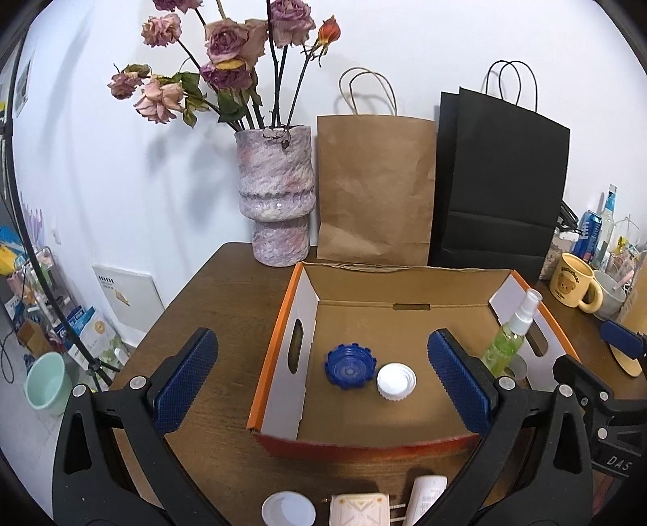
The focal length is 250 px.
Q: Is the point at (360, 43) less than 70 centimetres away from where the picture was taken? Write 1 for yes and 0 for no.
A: 1
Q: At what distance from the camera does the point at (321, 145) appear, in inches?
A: 15.7 inches, roughly.
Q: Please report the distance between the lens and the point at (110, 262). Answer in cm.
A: About 67.9 centimetres from the camera.
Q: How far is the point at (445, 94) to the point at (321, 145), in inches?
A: That's roughly 9.6 inches.
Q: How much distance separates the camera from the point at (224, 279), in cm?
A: About 40.7 centimetres from the camera.
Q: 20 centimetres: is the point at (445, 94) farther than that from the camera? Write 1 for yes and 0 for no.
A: 1
